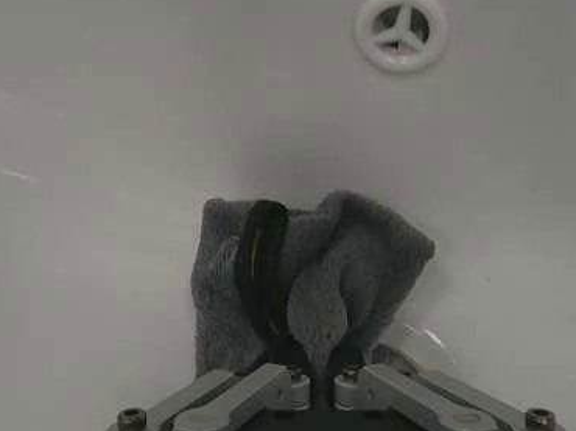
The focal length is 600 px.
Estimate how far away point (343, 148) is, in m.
0.207
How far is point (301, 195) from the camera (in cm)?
21.9
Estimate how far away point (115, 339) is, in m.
0.240
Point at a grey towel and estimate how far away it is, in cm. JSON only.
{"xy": [386, 252], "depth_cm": 19.4}
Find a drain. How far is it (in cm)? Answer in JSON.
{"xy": [400, 27], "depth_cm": 17.9}
